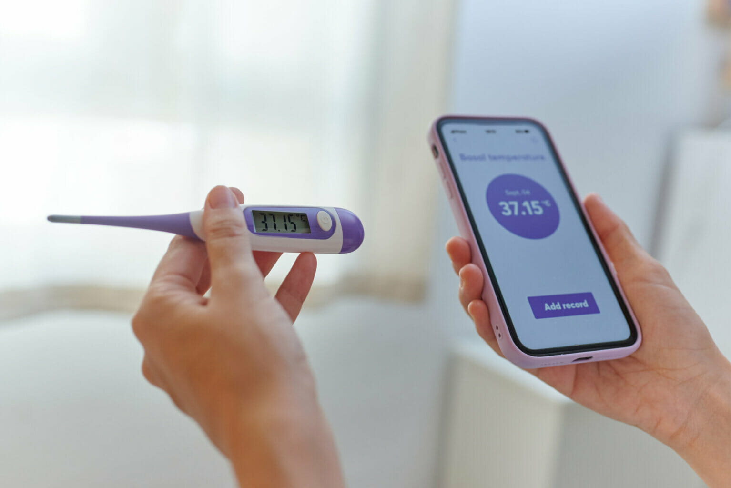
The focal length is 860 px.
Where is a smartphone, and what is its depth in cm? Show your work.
Position in the image: (531, 242)
Edges: (465, 117), (591, 361)
Apparent size = sqrt((591 - 465)**2 + (361 - 117)**2) = 275 px
Actual size ~ 14.7 cm
Depth = focal length * actual size / apparent size = 860 * 14.7 / 275 = 46.0 cm
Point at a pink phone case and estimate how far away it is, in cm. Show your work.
Position in the image: (488, 284)
Edges: (433, 122), (573, 361)
Apparent size = sqrt((573 - 433)**2 + (361 - 122)**2) = 277 px
Actual size ~ 14.1 cm
Depth = focal length * actual size / apparent size = 860 * 14.1 / 277 = 43.8 cm
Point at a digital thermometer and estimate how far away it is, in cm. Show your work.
Position in the image: (258, 227)
Edges: (48, 216), (364, 231)
Apparent size = sqrt((364 - 48)**2 + (231 - 216)**2) = 316 px
Actual size ~ 14.2 cm
Depth = focal length * actual size / apparent size = 860 * 14.2 / 316 = 38.6 cm
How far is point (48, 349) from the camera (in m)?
0.557
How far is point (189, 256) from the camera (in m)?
0.364
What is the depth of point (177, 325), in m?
0.329
